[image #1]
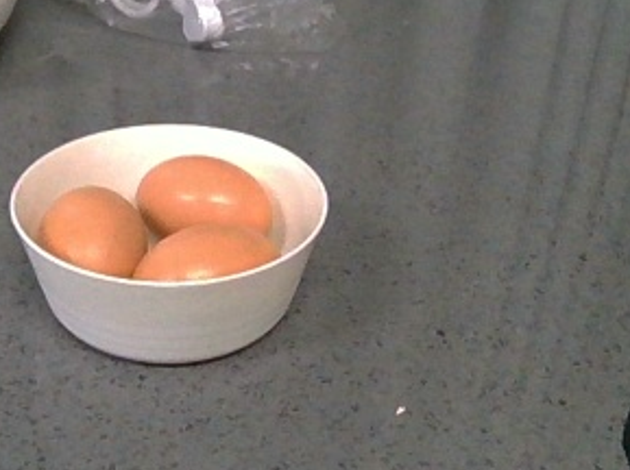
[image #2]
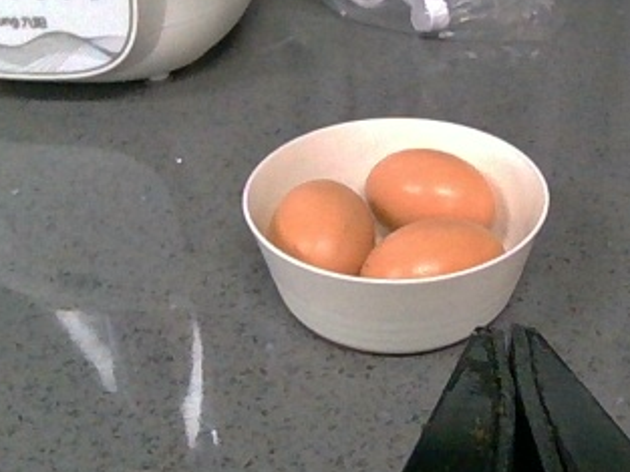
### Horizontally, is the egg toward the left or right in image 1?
Left.

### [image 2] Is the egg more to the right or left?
Right.

